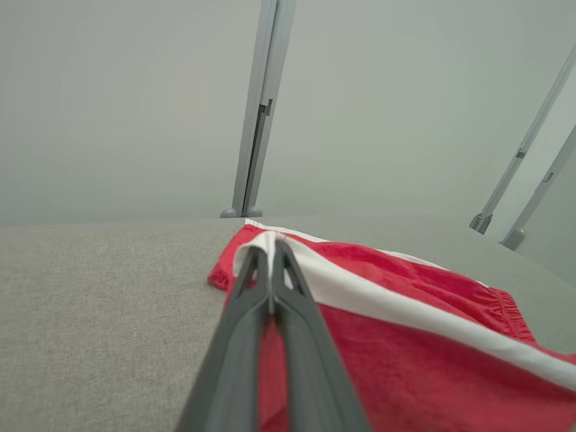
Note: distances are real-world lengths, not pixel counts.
Length of the straight line joining the spot at pixel x=92, y=17 and the spot at pixel x=5, y=250?

~41 cm.

Please compare the spot at pixel x=523, y=123 and the spot at pixel x=426, y=120 and say which is nearer to the camera.

The spot at pixel x=426, y=120.

quick q: the spot at pixel x=438, y=221 under 100 cm from the cam? Return a boolean.

True

camera to the spot at pixel x=5, y=250 longer than camera to the spot at pixel x=547, y=199? Return a boolean.

False

Could you work out the distance between the spot at pixel x=523, y=123 and the spot at pixel x=231, y=202?

~107 cm.

